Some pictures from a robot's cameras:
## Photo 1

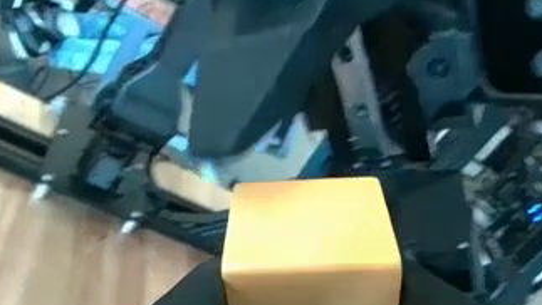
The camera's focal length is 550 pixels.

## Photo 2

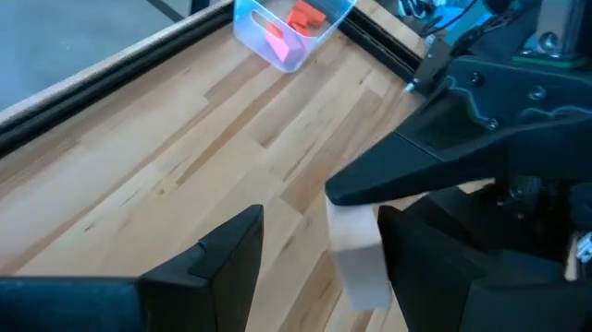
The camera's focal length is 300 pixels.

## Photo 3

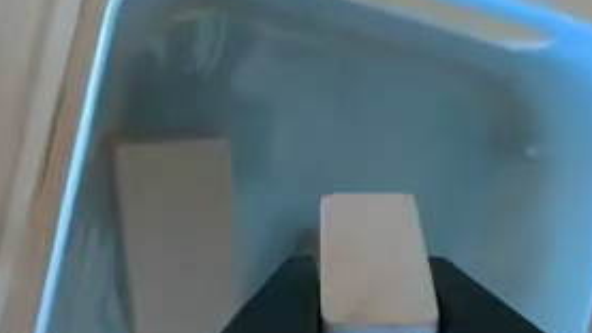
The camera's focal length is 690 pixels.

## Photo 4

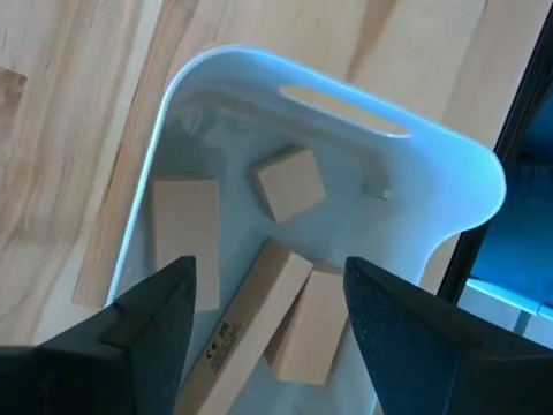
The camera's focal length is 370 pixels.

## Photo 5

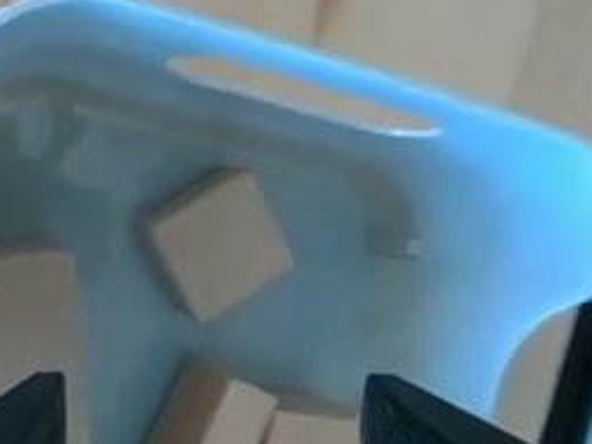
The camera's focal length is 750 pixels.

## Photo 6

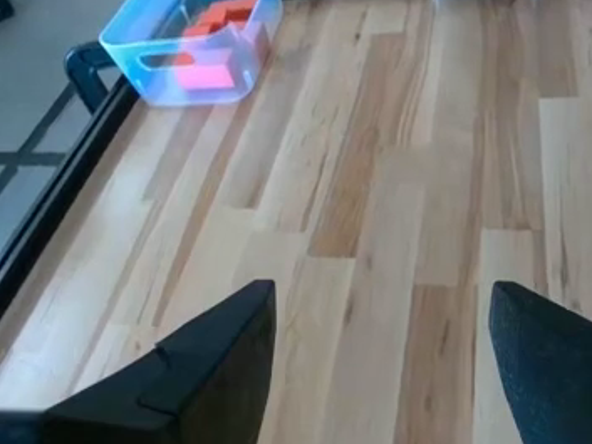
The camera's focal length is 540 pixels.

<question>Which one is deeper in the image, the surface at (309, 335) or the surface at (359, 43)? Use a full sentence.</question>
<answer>Of the surface at (359, 43) and the surface at (309, 335), the more remote from the camera is the surface at (359, 43).</answer>
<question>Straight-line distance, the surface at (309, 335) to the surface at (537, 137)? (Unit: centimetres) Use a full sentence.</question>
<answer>The distance separating the surface at (309, 335) and the surface at (537, 137) is roughly 24.2 cm.</answer>
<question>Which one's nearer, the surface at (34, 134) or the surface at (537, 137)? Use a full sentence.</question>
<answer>Comparing how far the surface at (34, 134) and the surface at (537, 137) are from the camera, the nearer is the surface at (537, 137).</answer>
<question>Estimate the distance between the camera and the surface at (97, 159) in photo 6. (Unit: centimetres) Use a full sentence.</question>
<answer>From the look of it, the surface at (97, 159) in photo 6 is 55.0 cm from the camera.</answer>
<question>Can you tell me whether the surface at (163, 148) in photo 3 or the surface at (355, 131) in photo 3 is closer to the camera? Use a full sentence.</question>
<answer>Depth-wise, of the surface at (163, 148) in photo 3 and the surface at (355, 131) in photo 3, the nearer is the surface at (163, 148) in photo 3.</answer>
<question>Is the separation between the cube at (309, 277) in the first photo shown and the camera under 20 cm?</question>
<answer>Yes</answer>
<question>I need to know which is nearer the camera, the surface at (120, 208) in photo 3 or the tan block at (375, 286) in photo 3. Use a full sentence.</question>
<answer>Between the surface at (120, 208) in photo 3 and the tan block at (375, 286) in photo 3, the one closer to the camera is the tan block at (375, 286) in photo 3.</answer>
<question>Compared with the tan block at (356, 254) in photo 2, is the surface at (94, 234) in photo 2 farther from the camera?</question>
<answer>Yes</answer>
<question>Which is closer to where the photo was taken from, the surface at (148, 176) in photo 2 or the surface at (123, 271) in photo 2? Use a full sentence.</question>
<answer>Of the surface at (148, 176) in photo 2 and the surface at (123, 271) in photo 2, the shallower in depth is the surface at (123, 271) in photo 2.</answer>
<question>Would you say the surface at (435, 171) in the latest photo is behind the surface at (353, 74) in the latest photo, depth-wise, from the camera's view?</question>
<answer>No</answer>
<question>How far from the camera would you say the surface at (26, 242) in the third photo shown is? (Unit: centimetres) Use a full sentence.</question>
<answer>Looking through the camera, the surface at (26, 242) in the third photo shown is about 20.0 cm away.</answer>
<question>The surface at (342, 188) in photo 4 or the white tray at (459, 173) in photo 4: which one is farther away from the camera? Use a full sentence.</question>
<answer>Of the surface at (342, 188) in photo 4 and the white tray at (459, 173) in photo 4, the more remote from the camera is the surface at (342, 188) in photo 4.</answer>
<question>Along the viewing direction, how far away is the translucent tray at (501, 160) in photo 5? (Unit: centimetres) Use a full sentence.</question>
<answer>The image puts the translucent tray at (501, 160) in photo 5 at a depth of 16.5 cm.</answer>
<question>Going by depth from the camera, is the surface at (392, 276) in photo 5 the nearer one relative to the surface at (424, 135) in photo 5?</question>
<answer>No</answer>
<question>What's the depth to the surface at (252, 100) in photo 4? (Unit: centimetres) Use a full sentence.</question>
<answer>In camera coordinates, the surface at (252, 100) in photo 4 has a depth of 18.8 cm.</answer>
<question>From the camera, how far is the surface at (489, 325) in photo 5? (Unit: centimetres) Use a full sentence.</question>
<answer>From the lens, the surface at (489, 325) in photo 5 is about 18.9 cm away.</answer>
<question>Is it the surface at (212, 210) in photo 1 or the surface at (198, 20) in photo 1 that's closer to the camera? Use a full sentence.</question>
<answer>Of the surface at (212, 210) in photo 1 and the surface at (198, 20) in photo 1, the lower depth value goes to the surface at (198, 20) in photo 1.</answer>
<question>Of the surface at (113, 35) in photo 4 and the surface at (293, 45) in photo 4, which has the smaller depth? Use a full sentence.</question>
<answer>From the camera's viewpoint, the closer of the surface at (113, 35) in photo 4 and the surface at (293, 45) in photo 4 is the surface at (113, 35) in photo 4.</answer>
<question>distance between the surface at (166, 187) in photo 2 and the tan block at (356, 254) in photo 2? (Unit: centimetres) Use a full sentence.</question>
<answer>In the real scene, the surface at (166, 187) in photo 2 and the tan block at (356, 254) in photo 2 are separated by 29.2 cm, point to point.</answer>
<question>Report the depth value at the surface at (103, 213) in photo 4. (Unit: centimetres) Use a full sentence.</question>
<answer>The depth of the surface at (103, 213) in photo 4 is 17.8 cm.</answer>
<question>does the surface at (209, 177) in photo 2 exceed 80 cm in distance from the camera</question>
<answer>No</answer>
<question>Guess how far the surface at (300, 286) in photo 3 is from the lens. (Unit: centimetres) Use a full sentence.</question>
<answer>Looking through the camera, the surface at (300, 286) in photo 3 is about 9.2 cm away.</answer>
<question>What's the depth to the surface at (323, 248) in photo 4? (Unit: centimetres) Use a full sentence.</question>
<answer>The range from the camera to the surface at (323, 248) in photo 4 is 22.4 cm.</answer>
